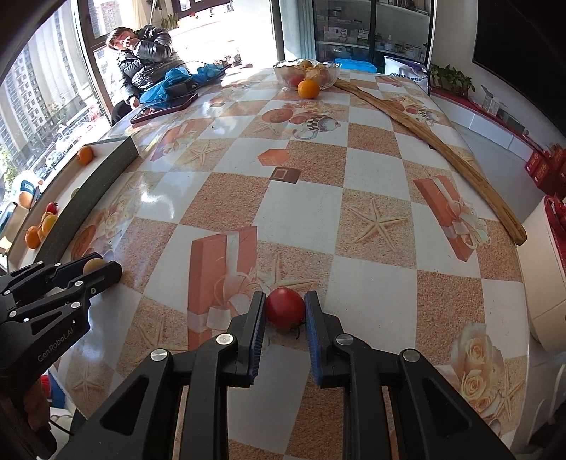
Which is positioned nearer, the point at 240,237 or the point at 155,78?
the point at 240,237

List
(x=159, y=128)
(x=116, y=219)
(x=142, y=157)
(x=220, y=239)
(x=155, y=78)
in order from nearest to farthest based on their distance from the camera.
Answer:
(x=220, y=239)
(x=116, y=219)
(x=142, y=157)
(x=159, y=128)
(x=155, y=78)

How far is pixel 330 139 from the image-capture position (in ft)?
0.722

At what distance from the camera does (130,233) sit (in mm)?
168

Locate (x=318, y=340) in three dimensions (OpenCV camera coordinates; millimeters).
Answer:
(13, 38, 78)

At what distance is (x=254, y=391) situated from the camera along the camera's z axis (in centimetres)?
10.0

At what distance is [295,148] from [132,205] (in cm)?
18.5

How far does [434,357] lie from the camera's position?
9.8cm

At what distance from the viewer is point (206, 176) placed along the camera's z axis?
0.199 meters

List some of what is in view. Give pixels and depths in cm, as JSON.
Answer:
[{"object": "long wooden stick", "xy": [435, 145], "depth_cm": 20.1}, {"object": "red tomato", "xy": [285, 307], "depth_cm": 10.8}]

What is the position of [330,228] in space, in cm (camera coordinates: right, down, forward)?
(3.3, -1.0, 15.6)

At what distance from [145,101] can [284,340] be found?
635mm

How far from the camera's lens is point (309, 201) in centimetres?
17.1

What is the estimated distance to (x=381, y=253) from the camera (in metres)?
0.142

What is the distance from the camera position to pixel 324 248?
14.8 centimetres

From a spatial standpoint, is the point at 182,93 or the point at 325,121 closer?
the point at 325,121

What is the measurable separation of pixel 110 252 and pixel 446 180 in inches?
13.56

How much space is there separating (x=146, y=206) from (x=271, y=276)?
14.9cm
